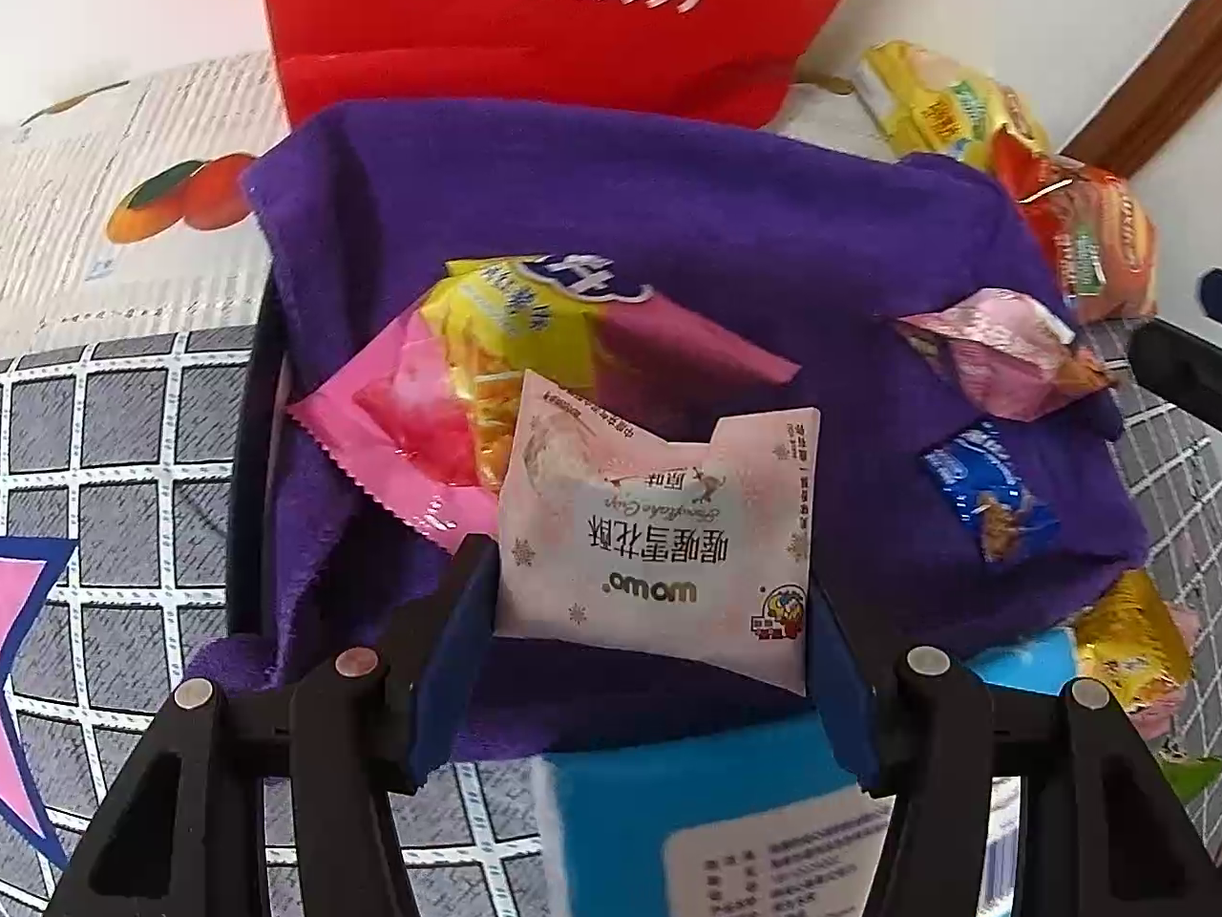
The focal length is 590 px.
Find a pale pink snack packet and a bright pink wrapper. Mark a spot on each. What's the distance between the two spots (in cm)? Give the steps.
Pale pink snack packet: at (656, 537), depth ≈ 9.3 cm
Bright pink wrapper: at (403, 432), depth ≈ 14.6 cm
Difference in the image plane ≈ 6.6 cm
Depth difference = 14.6 − 9.3 = 5.3 cm
Total distance = √(difference in the image plane² + depth difference²) = √(6.6² + 5.3²) = 8.5 cm
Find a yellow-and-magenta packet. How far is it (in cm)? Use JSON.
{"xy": [546, 317], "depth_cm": 12.0}
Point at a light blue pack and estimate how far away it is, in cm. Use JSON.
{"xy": [747, 852], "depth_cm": 9.0}
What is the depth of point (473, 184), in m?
0.20
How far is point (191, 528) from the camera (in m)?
0.14
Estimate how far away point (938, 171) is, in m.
0.27
